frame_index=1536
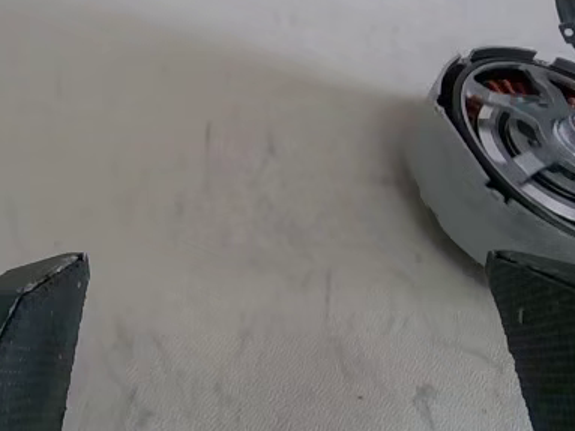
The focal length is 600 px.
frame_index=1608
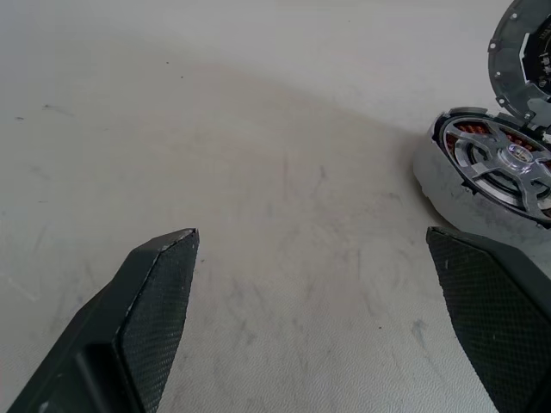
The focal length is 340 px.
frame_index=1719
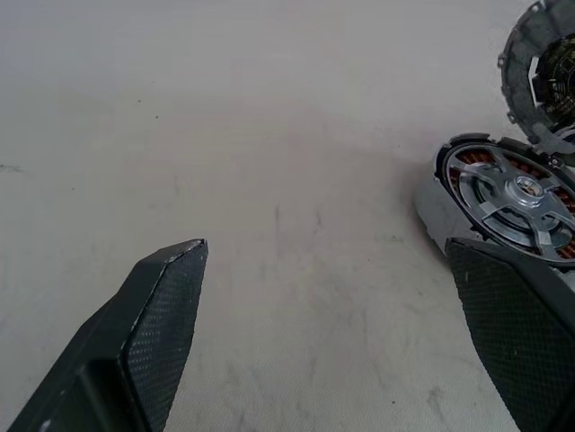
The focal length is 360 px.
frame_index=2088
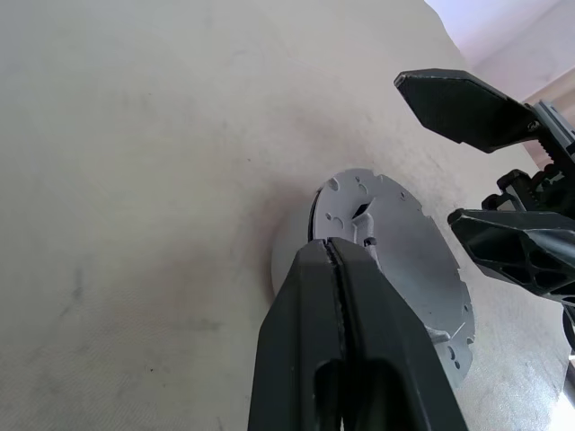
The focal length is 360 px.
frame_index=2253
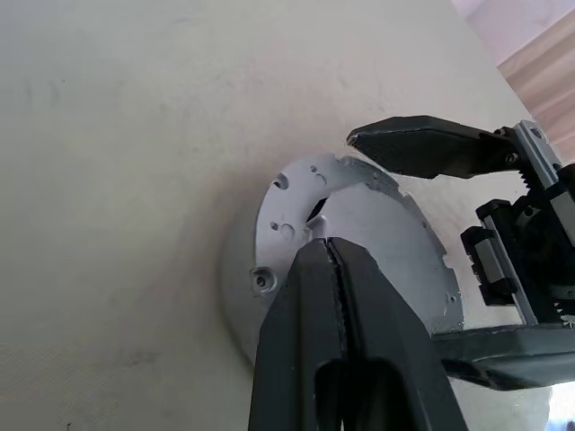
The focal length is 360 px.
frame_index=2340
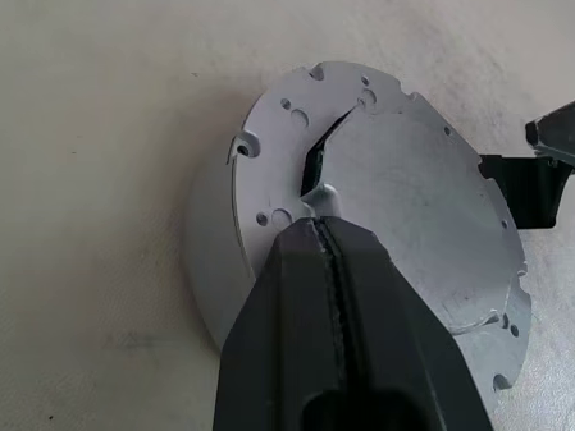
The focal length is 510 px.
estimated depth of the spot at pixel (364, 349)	0.062 m
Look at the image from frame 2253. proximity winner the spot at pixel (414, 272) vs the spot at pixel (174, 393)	The spot at pixel (174, 393)
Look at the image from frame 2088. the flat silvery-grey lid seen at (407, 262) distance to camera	0.141 m
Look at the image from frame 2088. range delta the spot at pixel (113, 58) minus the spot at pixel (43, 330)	0.054 m
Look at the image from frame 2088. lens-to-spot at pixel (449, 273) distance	0.148 m
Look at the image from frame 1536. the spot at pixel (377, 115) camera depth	0.228 m
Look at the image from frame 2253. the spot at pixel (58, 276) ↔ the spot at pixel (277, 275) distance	0.060 m
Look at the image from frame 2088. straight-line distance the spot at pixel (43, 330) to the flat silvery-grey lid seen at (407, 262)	0.123 m
